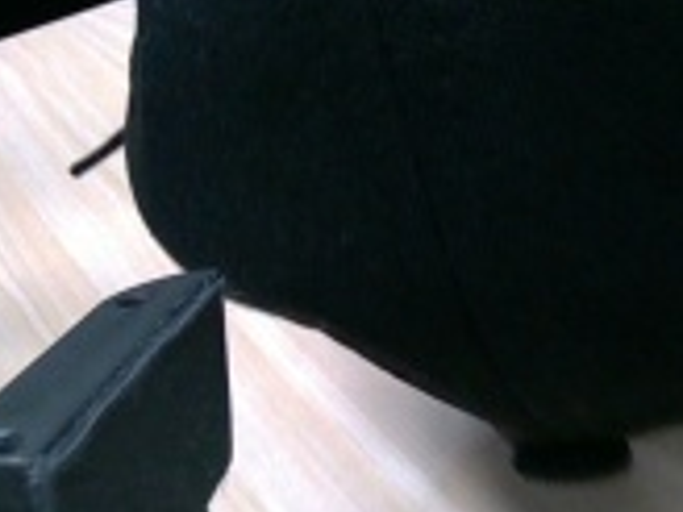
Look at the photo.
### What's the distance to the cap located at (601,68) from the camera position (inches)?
4.7

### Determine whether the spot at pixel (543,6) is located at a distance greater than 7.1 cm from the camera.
yes

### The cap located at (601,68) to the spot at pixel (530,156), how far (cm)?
1.6

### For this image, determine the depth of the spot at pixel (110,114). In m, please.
0.499

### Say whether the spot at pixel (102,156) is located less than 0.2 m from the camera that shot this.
no

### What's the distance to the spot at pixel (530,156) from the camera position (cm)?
12.8

